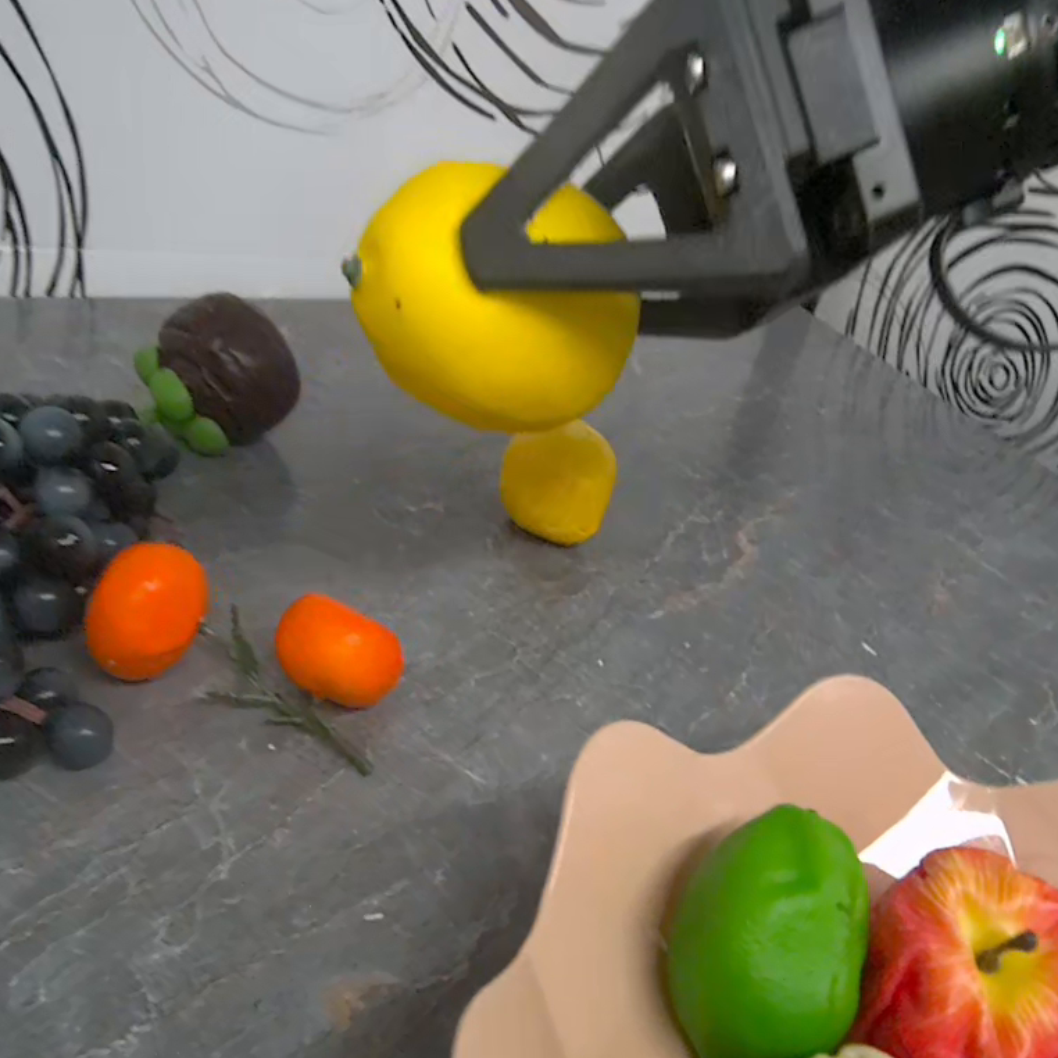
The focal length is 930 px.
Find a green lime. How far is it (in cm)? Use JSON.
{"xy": [768, 921], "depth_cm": 22.7}
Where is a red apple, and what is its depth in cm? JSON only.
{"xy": [990, 968], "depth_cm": 22.8}
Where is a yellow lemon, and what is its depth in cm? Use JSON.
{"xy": [508, 360], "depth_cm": 23.7}
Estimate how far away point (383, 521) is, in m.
0.43
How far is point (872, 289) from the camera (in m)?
0.87
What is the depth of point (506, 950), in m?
0.28
